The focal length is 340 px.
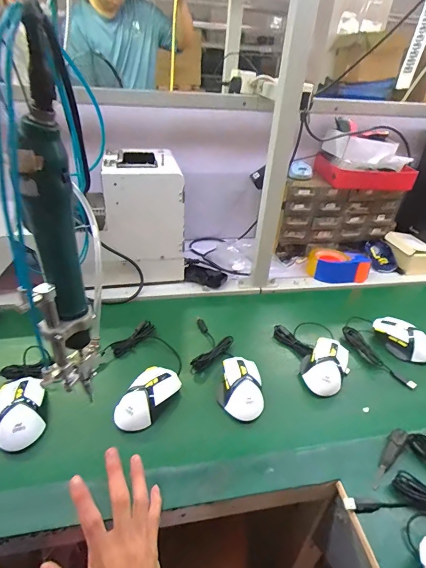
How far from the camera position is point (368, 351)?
68.2 cm

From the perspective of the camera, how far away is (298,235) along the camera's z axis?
0.943 metres

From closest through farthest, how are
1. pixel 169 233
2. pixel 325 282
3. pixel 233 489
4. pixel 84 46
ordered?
pixel 233 489, pixel 169 233, pixel 325 282, pixel 84 46

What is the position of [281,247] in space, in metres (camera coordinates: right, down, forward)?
(0.203, -0.110, 1.007)

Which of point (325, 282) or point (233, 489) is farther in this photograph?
point (325, 282)

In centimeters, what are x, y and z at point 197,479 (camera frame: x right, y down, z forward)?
(-2.2, 27.0, 46.6)

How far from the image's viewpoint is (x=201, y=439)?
1.710 feet

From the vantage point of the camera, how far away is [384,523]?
0.432m

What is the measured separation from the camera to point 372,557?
409 mm

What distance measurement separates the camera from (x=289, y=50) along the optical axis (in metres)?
0.582

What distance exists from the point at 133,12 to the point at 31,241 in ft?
5.109

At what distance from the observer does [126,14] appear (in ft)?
4.609

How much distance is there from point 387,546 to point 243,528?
28.9cm

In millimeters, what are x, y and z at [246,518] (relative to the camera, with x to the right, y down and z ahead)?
(63, 437, 631)

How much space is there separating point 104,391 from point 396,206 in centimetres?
88.0

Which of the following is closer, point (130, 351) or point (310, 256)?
point (130, 351)

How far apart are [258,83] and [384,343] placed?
2.292 ft

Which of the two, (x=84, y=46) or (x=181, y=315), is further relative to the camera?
(x=84, y=46)

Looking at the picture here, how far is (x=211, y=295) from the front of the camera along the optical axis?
0.834 meters

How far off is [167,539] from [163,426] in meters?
0.231

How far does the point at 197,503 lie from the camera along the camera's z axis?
442 millimetres

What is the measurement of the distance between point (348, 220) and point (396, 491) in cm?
67.8

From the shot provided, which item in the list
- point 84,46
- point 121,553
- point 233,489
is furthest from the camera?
point 84,46
